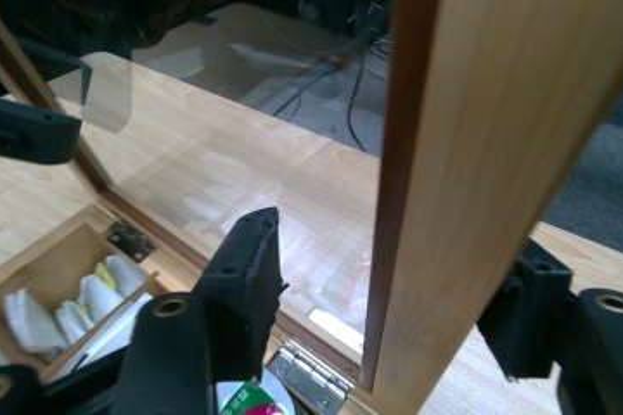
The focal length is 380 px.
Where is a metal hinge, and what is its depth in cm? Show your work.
Pixel: (321, 388)
Endpoints: (297, 394), (322, 361)
Apparent span = √((322 - 297)² + (394 - 361)²) = 41 px
Real span ≈ 1.8 cm
Distance = focal length · real span / apparent span = 380 · 1.8 / 41 = 16.7 cm
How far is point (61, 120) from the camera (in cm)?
15.3
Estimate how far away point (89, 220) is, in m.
0.233
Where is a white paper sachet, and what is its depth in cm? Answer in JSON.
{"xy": [128, 275], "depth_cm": 23.2}
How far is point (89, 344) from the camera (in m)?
0.185
